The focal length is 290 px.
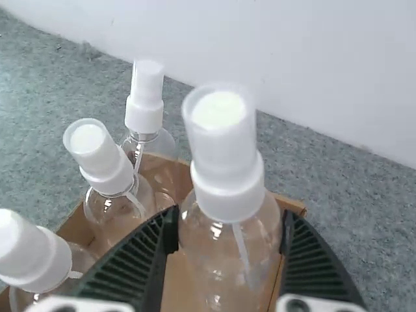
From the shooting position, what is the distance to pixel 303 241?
0.10m

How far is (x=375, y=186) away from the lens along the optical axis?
0.33m

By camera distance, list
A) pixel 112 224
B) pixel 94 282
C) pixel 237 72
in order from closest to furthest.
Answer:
1. pixel 94 282
2. pixel 112 224
3. pixel 237 72

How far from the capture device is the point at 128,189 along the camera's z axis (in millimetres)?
158

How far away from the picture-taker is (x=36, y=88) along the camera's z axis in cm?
38.5

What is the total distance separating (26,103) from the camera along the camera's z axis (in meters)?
0.36

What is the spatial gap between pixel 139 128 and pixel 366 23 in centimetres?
24.2

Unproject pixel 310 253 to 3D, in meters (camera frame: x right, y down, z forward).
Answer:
(0.032, 0.032, 0.097)

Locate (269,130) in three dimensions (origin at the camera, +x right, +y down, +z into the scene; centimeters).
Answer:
(7.0, -3.3, 37.1)

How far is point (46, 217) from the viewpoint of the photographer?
0.859ft

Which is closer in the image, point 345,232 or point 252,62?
point 345,232

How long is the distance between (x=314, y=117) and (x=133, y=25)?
27.4cm

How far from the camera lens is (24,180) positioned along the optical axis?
285 mm

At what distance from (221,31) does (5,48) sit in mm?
337

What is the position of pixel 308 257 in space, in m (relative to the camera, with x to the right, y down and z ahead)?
(0.031, 0.033, 0.096)

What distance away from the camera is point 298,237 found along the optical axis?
107mm

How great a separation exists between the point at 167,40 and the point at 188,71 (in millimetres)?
49

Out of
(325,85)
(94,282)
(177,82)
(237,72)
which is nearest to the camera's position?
(94,282)

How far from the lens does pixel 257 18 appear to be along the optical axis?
325 mm

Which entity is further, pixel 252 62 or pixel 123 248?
pixel 252 62

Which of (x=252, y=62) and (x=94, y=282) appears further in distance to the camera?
(x=252, y=62)

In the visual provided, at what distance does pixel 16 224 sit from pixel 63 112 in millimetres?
297
